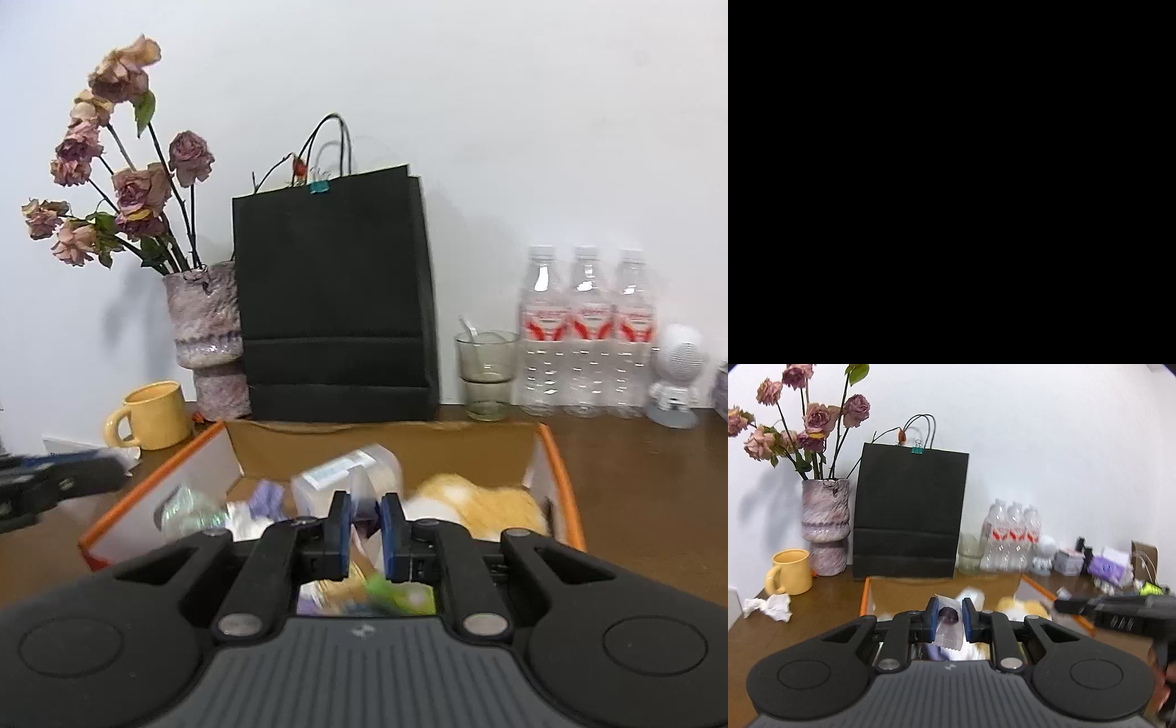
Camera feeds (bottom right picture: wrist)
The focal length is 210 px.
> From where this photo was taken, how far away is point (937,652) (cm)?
23.0
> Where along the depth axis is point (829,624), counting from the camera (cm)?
30.5
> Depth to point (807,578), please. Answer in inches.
14.9
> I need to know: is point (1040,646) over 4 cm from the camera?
yes
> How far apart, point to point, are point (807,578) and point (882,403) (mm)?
492
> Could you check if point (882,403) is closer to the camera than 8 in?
no
